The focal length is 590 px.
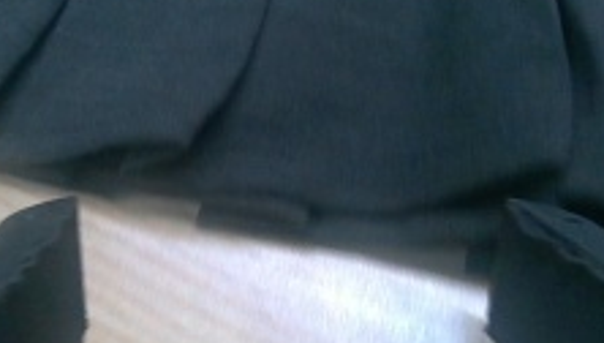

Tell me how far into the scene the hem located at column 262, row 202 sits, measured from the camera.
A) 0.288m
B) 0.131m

B

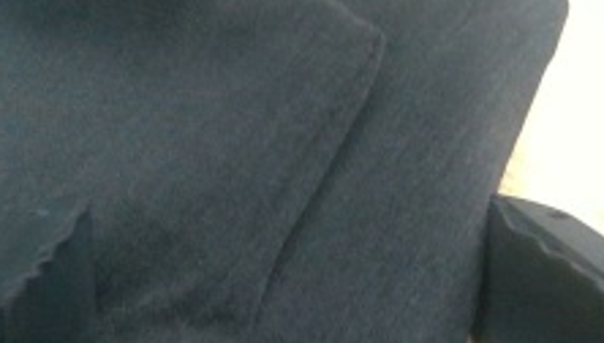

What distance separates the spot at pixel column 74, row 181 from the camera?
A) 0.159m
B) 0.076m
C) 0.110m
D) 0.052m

C

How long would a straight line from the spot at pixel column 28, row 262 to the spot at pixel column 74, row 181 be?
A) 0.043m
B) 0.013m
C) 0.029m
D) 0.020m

A

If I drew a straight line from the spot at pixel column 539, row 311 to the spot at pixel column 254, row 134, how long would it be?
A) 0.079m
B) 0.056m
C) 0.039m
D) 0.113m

B

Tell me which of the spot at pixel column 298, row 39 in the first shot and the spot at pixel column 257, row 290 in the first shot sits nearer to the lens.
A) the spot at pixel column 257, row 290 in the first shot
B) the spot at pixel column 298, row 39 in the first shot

A

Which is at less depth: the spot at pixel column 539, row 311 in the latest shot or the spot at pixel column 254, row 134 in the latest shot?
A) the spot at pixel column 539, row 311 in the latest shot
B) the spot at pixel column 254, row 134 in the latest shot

A

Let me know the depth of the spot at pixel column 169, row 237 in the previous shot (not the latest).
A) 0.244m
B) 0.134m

B

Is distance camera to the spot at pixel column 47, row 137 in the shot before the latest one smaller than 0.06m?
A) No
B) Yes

A

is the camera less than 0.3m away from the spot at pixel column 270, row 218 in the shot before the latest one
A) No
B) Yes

B

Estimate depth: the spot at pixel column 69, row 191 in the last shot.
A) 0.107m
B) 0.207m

A

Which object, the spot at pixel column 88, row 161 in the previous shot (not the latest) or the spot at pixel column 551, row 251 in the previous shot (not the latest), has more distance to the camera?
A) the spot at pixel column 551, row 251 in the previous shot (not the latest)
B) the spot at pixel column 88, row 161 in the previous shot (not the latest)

B

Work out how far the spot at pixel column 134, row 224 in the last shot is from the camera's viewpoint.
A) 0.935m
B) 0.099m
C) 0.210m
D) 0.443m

B

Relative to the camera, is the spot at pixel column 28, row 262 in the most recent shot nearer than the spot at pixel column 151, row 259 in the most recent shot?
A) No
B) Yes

B

